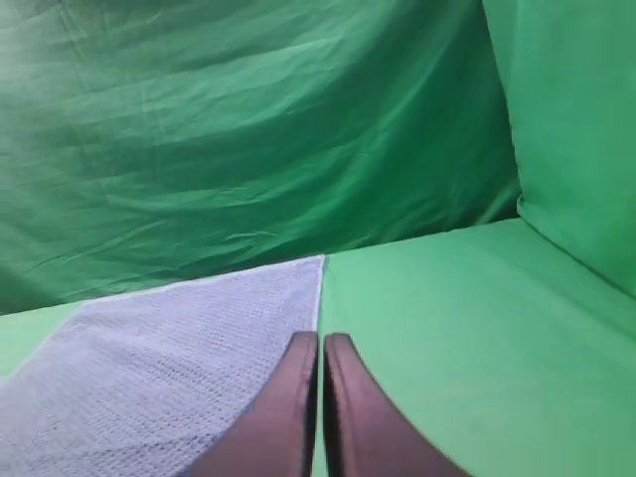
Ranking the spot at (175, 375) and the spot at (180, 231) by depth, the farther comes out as the spot at (180, 231).
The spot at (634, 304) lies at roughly 17.8 in from the camera.
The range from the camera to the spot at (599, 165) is 18.0 in.
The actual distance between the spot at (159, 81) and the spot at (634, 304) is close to 25.4 in.
